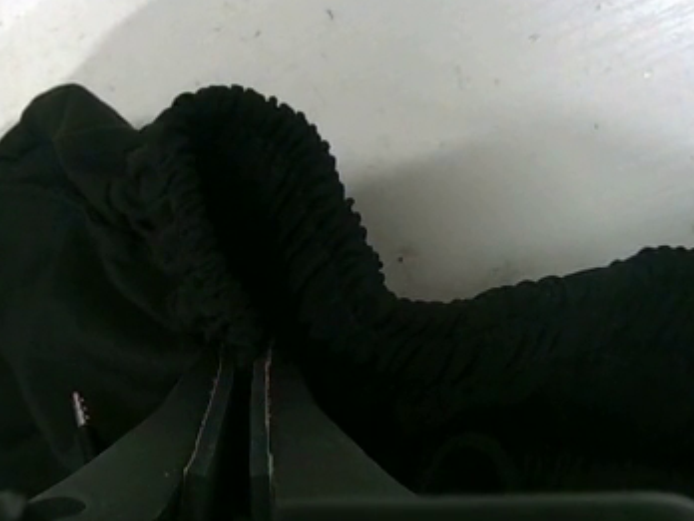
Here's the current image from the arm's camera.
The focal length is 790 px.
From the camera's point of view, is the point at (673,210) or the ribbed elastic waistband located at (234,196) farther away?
point at (673,210)
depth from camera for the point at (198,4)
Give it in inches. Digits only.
10.4
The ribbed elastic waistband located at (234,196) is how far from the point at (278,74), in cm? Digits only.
11.4
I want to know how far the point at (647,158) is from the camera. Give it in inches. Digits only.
8.2
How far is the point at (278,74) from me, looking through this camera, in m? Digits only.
0.256
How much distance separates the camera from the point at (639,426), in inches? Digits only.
6.4
